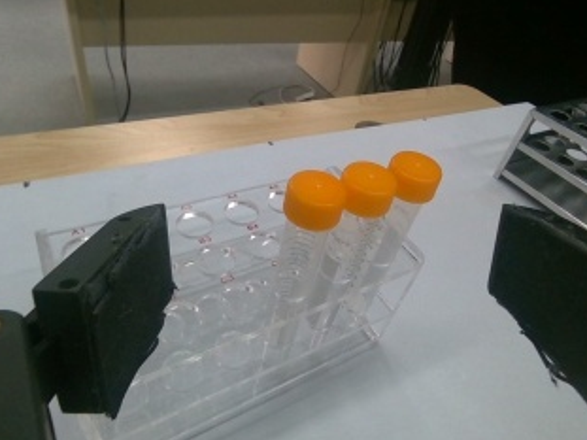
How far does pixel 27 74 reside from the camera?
1800mm

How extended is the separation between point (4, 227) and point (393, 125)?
0.367 m

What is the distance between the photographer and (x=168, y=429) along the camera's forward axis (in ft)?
0.614

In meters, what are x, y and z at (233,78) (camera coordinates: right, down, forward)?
(-0.308, -0.722, 2.086)

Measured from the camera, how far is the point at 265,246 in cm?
18.7

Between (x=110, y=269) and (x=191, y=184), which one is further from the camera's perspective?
(x=191, y=184)

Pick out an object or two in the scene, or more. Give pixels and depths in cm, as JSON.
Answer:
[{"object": "tubes", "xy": [318, 195], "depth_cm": 13.6}]

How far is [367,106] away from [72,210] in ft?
1.212

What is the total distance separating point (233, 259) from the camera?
17.9 centimetres

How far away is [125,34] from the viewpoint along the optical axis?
129.4 centimetres

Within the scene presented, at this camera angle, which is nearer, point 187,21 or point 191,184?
point 191,184

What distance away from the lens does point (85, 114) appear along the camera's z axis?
1474 mm

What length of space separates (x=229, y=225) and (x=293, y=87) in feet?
6.672

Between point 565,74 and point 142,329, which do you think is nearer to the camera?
point 142,329

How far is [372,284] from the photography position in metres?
0.183

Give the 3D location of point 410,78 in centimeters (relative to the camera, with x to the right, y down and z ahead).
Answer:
(42.9, -52.0, 150.8)

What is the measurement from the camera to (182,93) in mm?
1883

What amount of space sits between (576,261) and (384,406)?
16.3cm
